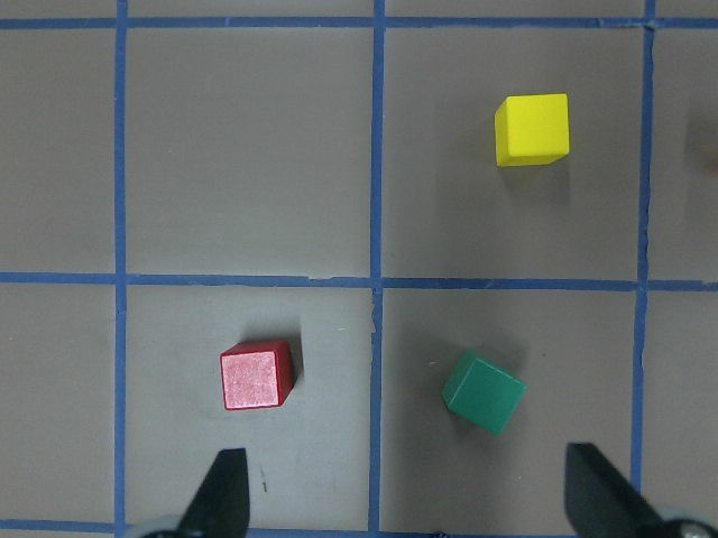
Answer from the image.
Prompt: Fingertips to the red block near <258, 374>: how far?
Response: Approximately 0.289 m.

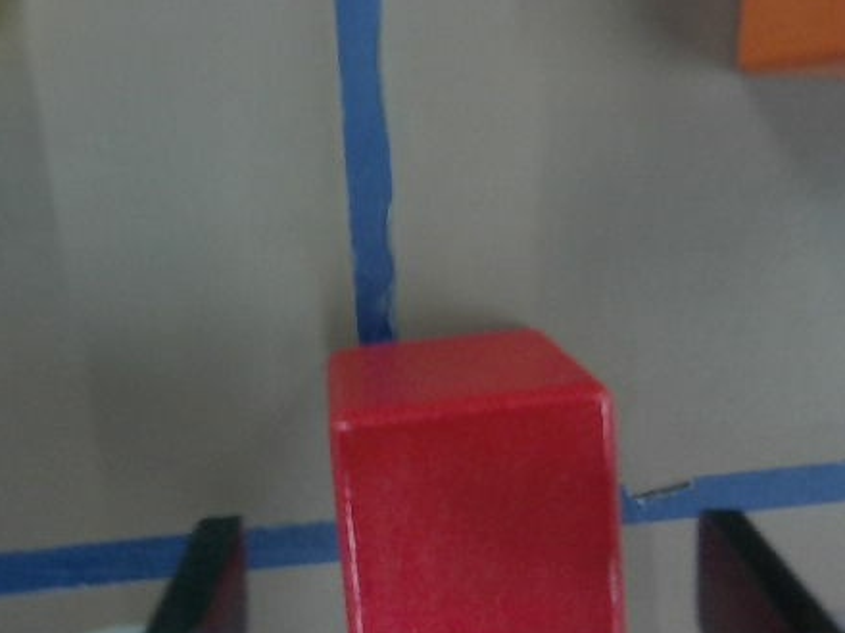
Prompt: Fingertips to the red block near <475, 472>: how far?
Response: Approximately 0.017 m.

